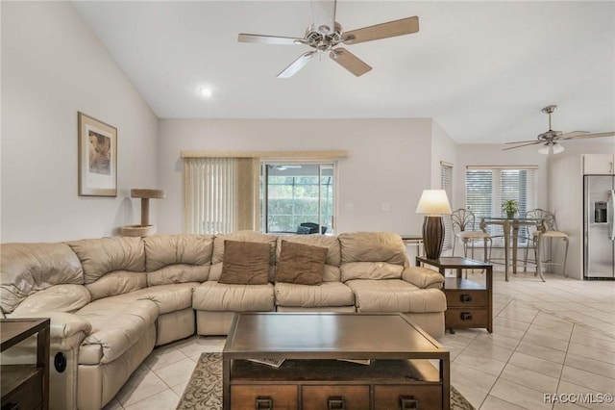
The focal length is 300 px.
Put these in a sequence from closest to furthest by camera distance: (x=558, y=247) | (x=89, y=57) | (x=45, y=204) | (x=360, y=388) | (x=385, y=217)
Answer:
(x=360, y=388), (x=45, y=204), (x=89, y=57), (x=385, y=217), (x=558, y=247)

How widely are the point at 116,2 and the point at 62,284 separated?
2593 millimetres

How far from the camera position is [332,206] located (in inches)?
187

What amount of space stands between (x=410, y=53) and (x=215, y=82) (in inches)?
94.5

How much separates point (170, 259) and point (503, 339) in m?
3.37

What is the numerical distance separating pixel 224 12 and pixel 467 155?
4.86 metres

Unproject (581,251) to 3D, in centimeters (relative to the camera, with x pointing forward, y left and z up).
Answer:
(492, -456, -78)

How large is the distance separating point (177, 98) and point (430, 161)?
12.5ft

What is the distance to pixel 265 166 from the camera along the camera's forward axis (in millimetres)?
4715

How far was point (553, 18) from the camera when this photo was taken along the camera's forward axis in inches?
115

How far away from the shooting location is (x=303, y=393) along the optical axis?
1.52 meters

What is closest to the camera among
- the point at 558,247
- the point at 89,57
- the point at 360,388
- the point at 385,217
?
the point at 360,388

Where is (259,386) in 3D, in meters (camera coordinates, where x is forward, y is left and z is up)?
(1.52, 0.24, -0.93)

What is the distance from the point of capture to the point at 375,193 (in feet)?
15.0

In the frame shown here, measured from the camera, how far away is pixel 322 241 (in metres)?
3.38

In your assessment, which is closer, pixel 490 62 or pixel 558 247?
pixel 490 62

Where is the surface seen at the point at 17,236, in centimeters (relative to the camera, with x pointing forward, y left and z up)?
(229, 224, -24)

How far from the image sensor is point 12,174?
2.24m

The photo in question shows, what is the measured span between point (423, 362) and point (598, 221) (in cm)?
514

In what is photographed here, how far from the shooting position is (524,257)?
5.59 metres

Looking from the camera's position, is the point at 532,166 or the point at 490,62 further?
the point at 532,166

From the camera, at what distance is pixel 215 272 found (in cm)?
315

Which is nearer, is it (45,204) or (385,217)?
(45,204)
